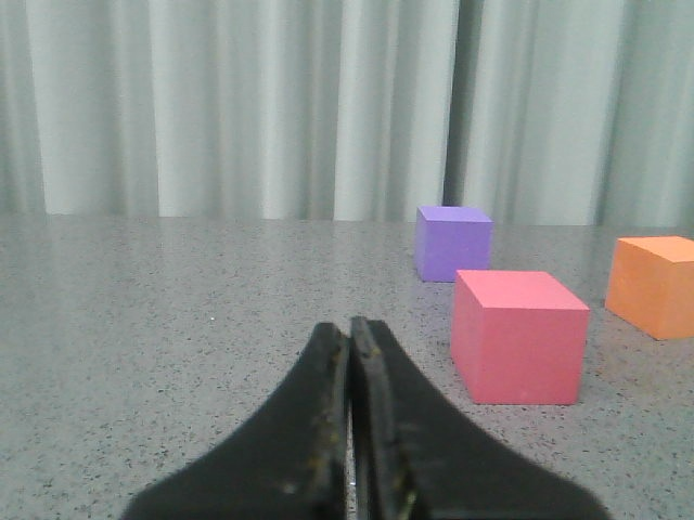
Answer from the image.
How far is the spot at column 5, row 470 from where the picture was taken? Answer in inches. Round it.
approximately 10 inches
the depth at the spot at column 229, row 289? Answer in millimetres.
approximately 458 millimetres
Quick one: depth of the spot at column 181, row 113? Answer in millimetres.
approximately 659 millimetres
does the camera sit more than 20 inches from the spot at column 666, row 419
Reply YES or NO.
NO
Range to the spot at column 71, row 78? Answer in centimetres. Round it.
approximately 64 centimetres
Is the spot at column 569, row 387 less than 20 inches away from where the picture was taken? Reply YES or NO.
YES
